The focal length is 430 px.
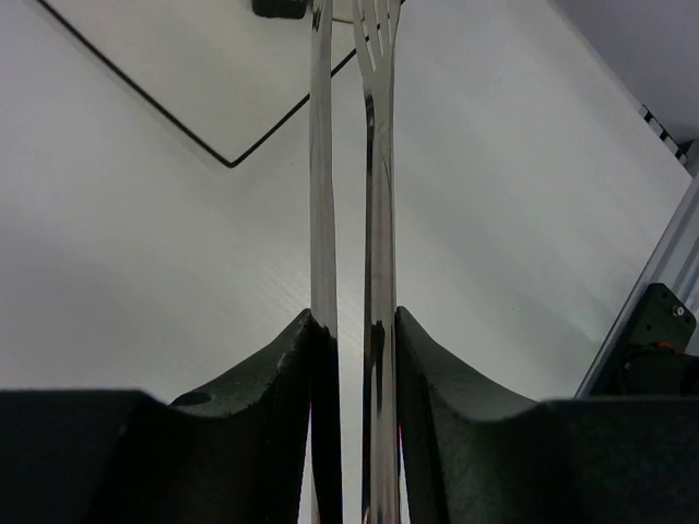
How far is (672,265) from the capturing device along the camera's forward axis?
450 millimetres

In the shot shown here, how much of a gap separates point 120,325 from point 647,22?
57.1 centimetres

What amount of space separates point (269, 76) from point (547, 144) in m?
0.264

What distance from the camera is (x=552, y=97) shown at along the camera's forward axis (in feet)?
1.350

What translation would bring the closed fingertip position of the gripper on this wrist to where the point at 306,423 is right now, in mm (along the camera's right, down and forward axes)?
(-12, 25, -33)

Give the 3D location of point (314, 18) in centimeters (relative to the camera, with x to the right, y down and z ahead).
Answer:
(-3.3, -19.3, 33.4)

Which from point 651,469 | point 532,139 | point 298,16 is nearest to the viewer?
point 651,469

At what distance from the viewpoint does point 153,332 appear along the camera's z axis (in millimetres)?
285

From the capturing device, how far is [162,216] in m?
0.291

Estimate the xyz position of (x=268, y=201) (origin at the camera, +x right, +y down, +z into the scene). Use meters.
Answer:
(-0.064, -0.046, 0.315)

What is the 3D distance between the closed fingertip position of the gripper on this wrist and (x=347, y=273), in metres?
0.182

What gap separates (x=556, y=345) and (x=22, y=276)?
419 millimetres

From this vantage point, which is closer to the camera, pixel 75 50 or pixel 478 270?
pixel 75 50

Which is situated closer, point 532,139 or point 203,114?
point 203,114

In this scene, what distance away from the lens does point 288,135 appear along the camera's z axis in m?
0.323

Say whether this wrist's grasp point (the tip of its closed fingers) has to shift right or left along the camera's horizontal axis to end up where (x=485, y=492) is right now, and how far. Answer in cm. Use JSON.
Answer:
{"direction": "right", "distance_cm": 1.7}

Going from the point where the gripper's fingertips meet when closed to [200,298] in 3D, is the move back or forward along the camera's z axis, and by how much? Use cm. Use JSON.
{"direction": "forward", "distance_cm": 14.6}

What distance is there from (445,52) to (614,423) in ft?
1.309

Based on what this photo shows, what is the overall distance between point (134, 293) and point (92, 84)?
0.466ft

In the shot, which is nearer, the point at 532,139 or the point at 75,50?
the point at 75,50

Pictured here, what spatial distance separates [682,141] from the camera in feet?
1.648

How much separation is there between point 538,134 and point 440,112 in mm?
106

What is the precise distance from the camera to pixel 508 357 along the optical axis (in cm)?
37.4

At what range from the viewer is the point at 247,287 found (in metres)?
0.306

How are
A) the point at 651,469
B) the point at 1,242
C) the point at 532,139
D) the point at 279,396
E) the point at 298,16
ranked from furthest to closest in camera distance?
1. the point at 532,139
2. the point at 298,16
3. the point at 1,242
4. the point at 279,396
5. the point at 651,469

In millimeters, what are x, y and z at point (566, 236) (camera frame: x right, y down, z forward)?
(201, -26, 405)

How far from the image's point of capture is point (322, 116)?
33.1 cm
